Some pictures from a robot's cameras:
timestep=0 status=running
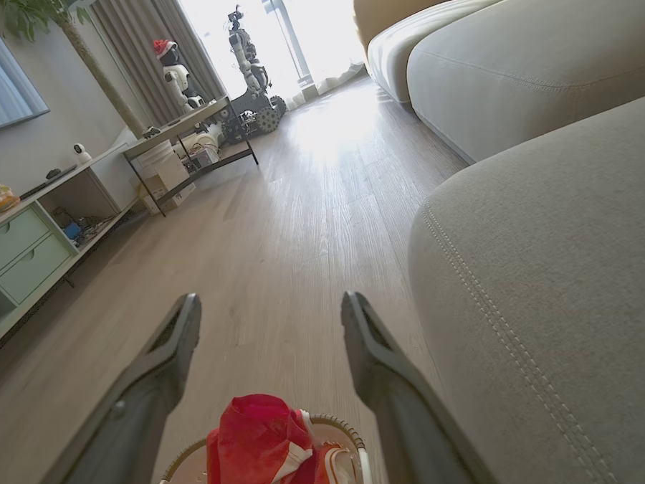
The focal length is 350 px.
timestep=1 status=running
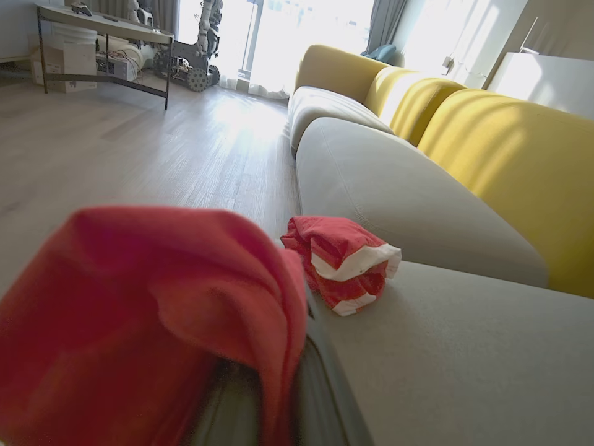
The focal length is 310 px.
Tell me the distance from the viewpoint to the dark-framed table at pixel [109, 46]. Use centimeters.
240
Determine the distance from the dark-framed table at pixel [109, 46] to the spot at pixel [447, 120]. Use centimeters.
262
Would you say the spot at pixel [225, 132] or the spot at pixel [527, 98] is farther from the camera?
spot at pixel [225, 132]
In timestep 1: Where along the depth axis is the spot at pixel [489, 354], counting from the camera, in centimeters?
39
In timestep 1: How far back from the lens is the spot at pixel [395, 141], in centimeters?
139
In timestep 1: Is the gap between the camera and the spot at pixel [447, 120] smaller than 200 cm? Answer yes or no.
yes
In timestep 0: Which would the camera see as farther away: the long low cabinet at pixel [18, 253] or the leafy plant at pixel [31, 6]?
leafy plant
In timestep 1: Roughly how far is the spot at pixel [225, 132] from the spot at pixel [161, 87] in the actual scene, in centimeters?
109
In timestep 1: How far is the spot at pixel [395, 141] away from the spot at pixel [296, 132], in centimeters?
63
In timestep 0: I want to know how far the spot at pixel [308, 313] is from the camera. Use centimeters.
91
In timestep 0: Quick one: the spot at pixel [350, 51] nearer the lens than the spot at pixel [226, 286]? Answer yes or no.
no
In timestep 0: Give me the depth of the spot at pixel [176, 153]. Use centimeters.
244
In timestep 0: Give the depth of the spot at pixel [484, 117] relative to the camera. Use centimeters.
84
